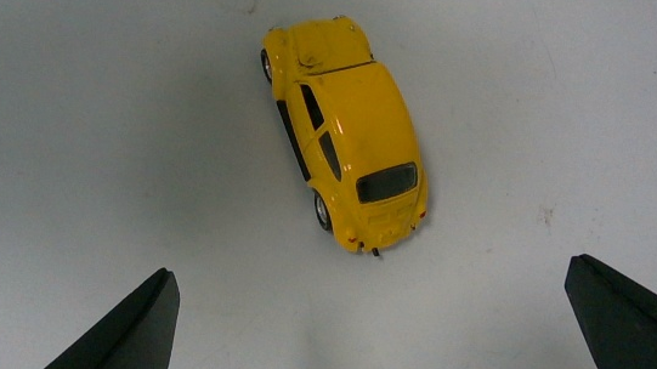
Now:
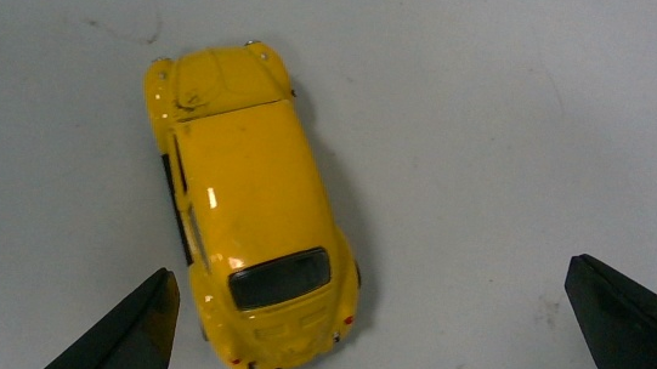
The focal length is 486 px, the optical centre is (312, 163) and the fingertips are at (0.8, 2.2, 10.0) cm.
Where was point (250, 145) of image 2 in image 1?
[365, 92]
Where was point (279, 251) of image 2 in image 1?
[388, 164]
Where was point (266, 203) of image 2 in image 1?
[377, 132]
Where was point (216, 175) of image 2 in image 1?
[344, 112]
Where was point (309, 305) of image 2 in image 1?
[403, 201]
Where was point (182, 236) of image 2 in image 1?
[300, 159]
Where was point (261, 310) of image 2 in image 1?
[374, 203]
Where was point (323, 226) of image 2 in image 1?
[413, 148]
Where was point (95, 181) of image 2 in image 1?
[227, 120]
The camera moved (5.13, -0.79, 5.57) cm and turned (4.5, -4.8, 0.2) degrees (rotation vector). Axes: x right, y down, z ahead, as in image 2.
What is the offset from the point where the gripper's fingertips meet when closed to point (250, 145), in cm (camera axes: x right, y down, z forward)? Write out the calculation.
In image 1: (365, 92)
Lens distortion: small
Without the rotation = (365, 92) rotated by (-4.5, 4.8, -0.2) degrees = (406, 130)
Disparity in x = 406 − 250 = 156 px
Pixels from centre = 406 − 312 = 94 px
Depth = (focal length × move right − pixels from centre × move ahead) ÷ disparity = (486 × 5.13 − 94 × 5.57) ÷ 156 = (2493.18 − 523.58) ÷ 156 = 1969.6 ÷ 156 = 12.6 cm
Right of the camera = (x − centre x) × depth ÷ focal length = (250 − 312) × 12.6 ÷ 486 = -1.6 cm
Down from the camera = (y − centre y) × depth ÷ focal length = (145 − 163) × 12.6 ÷ 486 = -0.5 cm
Offset = (right, down, depth) − fingertips = (-1.6, -0.5, 12.6) − (0.8, 2.2, 10.0) = (-2.4, -2.7, 2.6) cm
If I closed now, would that point be between the fingertips? no
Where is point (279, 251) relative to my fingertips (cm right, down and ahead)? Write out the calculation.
In image 1: (388, 164)
Lens distortion: small
Without the rotation = (388, 164) rotated by (-4.5, 4.8, -0.2) degrees = (431, 202)
Disparity in x = 431 − 279 = 152 px
Pixels from centre = 431 − 312 = 119 px
Depth = (focal length × move right − pixels from centre × move ahead) ÷ disparity = (486 × 5.13 − 119 × 5.57) ÷ 152 = (2493.18 − 662.83) ÷ 152 = 1830.35 ÷ 152 = 12.0 cm
Right of the camera = (x − centre x) × depth ÷ focal length = (279 − 312) × 12.0 ÷ 486 = -0.8 cm
Down from the camera = (y − centre y) × depth ÷ focal length = (251 − 163) × 12.0 ÷ 486 = 2.2 cm
Offset = (right, down, depth) − fingertips = (-0.8, 2.2, 12.0) − (0.8, 2.2, 10.0) = (-1.6, 0.0, 2.0) cm
If I closed now, would that point be between the fingertips? no
